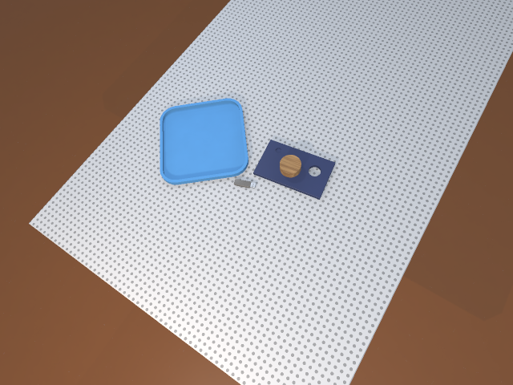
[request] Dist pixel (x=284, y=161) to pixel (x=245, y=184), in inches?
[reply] 4
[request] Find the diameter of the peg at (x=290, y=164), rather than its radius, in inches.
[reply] 2
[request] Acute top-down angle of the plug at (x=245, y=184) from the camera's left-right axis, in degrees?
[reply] 14
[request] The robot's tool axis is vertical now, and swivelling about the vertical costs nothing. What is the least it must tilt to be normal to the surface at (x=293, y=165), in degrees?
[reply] 0
